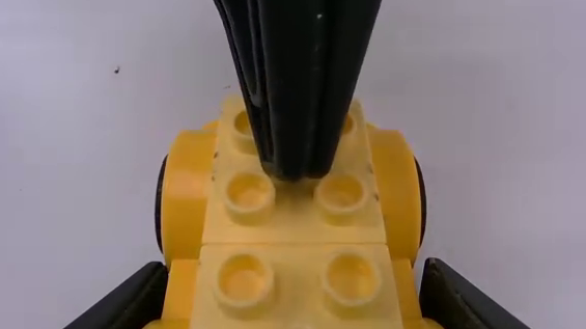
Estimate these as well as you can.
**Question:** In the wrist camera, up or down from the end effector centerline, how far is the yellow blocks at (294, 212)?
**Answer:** Up: 30 millimeters

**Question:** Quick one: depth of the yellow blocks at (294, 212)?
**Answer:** 71 millimeters

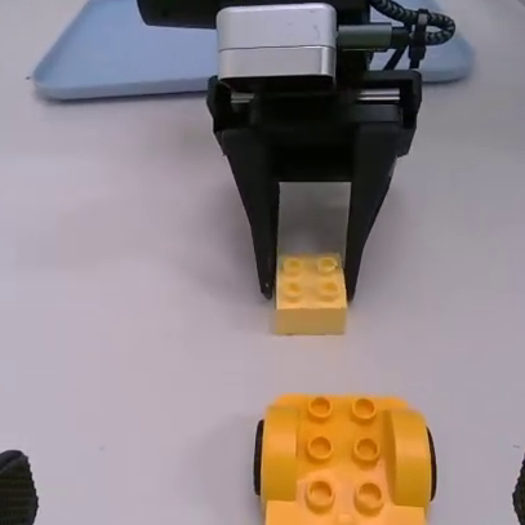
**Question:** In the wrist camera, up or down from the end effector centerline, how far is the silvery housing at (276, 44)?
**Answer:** Up: 74 millimeters

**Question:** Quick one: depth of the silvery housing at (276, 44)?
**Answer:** 172 millimeters

